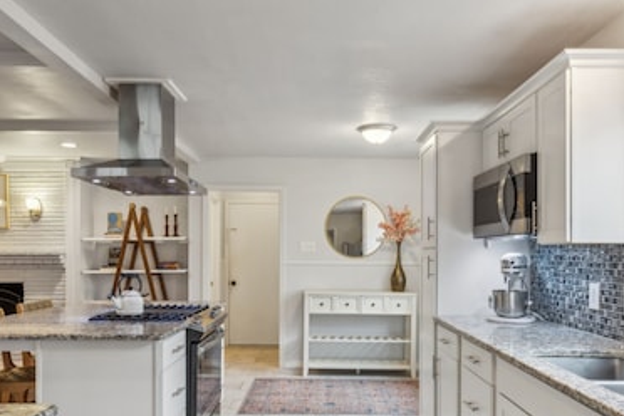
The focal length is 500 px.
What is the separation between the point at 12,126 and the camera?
4395mm

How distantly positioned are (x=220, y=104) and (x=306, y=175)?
199 centimetres

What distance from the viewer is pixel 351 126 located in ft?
14.5

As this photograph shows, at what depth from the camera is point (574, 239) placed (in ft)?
6.98

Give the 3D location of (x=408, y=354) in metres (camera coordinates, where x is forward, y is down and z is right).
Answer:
(5.25, 1.59, 1.04)

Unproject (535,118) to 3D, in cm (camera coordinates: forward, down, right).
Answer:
(249, -42, 108)

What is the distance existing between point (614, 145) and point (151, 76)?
2596mm

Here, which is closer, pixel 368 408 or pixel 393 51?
pixel 393 51

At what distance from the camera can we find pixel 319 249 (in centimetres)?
560

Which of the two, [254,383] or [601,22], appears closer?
[601,22]

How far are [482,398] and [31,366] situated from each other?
8.68 feet

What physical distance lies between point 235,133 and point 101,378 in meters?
2.77

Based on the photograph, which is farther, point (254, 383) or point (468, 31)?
point (254, 383)

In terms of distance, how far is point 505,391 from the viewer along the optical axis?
1934 mm

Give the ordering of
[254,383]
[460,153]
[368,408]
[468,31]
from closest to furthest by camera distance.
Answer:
[468,31] → [460,153] → [368,408] → [254,383]

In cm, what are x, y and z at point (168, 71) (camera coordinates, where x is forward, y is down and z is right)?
(317, -82, -88)

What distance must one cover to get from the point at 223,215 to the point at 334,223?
2003mm

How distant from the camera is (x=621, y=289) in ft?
7.24

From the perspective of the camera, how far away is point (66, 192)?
5.80 metres

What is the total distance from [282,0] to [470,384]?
1.98m

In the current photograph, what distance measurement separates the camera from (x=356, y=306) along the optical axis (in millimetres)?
5134

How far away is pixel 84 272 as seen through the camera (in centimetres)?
573

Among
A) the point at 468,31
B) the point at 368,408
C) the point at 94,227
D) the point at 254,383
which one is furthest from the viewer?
the point at 94,227
